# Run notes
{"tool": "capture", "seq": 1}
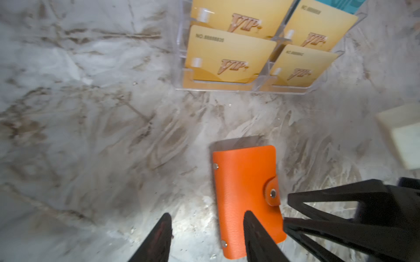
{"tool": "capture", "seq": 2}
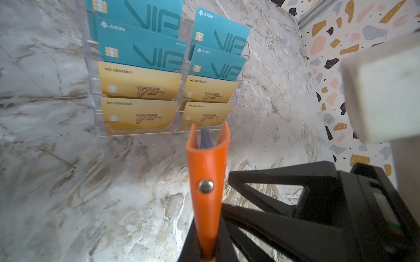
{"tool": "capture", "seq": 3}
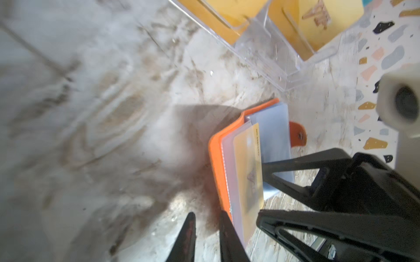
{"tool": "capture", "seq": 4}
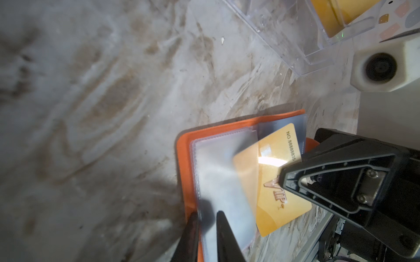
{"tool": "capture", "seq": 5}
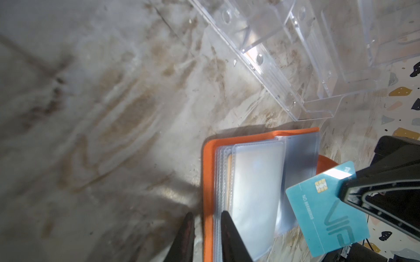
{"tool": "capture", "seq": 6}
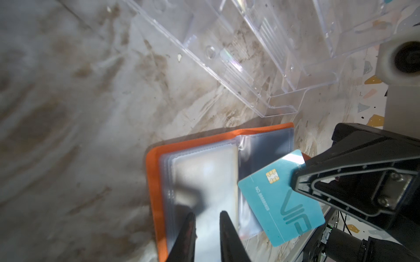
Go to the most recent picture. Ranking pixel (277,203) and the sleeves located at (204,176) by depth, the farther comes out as pixel (277,203).
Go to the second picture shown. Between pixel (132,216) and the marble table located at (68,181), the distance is 8.1cm.
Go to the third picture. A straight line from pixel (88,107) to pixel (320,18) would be 19.1cm long.
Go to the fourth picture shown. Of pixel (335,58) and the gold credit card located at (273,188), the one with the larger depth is pixel (335,58).
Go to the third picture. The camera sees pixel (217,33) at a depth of 12.0cm.
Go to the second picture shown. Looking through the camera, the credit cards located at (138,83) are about 17.0cm away.
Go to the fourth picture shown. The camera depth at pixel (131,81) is 6.8cm.
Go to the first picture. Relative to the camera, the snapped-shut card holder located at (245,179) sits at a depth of 15.7cm.
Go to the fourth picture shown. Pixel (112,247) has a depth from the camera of 7.2cm.
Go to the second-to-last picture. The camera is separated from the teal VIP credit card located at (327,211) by 12.8cm.
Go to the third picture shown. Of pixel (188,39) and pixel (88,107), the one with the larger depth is pixel (188,39).
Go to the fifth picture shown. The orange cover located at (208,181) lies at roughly 9.7cm from the camera.
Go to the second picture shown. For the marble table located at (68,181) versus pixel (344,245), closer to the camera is pixel (344,245).
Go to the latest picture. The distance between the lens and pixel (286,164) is 11.8cm.
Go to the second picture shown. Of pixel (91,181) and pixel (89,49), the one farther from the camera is pixel (91,181).
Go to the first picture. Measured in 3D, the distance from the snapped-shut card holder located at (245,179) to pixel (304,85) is 15.2cm.
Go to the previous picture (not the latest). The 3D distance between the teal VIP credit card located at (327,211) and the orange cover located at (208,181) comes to 11.3cm.
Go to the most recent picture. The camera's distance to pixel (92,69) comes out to 6.6cm.
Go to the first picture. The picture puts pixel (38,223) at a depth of 11.1cm.
